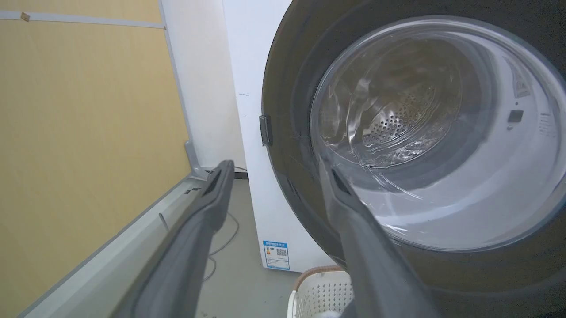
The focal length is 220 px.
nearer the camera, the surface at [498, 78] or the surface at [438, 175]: the surface at [498, 78]
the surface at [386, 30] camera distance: 333 mm
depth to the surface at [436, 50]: 344 mm
